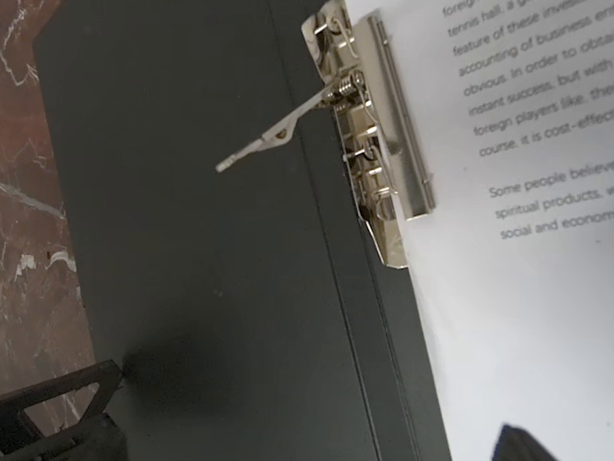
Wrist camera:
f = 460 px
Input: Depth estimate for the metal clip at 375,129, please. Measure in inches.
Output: 6.9 in
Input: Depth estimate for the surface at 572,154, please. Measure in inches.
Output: 5.4 in
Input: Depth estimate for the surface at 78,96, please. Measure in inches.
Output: 12.2 in
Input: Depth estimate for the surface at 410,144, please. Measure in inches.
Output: 6.6 in
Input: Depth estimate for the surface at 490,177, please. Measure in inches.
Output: 6.0 in
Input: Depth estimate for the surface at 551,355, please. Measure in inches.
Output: 5.9 in
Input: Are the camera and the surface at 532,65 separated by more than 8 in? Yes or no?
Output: No
